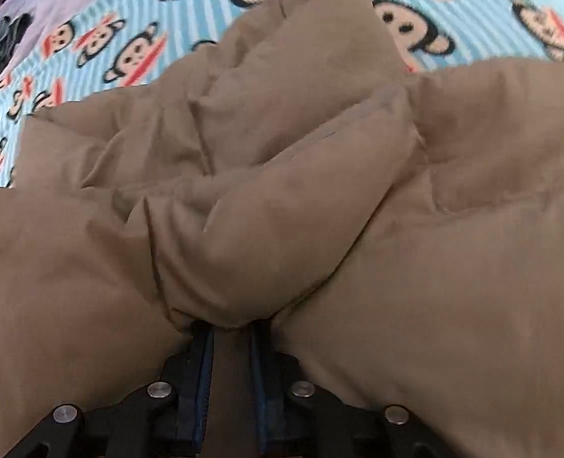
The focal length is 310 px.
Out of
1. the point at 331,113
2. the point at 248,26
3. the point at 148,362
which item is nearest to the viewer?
the point at 148,362

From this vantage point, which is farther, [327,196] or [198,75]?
[198,75]

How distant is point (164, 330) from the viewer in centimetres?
10.5

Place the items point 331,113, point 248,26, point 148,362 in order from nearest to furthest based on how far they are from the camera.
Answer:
point 148,362 < point 331,113 < point 248,26

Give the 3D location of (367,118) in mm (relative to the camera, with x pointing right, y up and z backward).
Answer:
(34, 42, -109)

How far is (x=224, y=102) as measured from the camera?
0.145 meters

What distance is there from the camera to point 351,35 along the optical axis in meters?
0.128

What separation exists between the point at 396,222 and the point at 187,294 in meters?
0.082

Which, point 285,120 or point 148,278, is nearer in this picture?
point 148,278

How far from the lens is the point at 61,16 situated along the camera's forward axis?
0.348 meters

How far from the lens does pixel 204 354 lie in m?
0.093

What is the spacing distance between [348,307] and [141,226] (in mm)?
84

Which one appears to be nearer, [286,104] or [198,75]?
[286,104]

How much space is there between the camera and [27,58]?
303 mm

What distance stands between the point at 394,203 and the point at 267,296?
5.8 cm

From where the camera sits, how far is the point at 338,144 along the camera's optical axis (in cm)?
10.6

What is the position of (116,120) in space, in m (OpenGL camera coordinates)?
(-0.108, 0.076, -0.177)

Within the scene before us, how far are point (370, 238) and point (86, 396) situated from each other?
11.4 cm

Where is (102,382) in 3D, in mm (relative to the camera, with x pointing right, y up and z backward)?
(-60, -53, -83)

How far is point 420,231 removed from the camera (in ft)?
0.337

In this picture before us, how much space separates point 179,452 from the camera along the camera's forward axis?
5.6 cm

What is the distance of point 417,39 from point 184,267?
0.640 ft
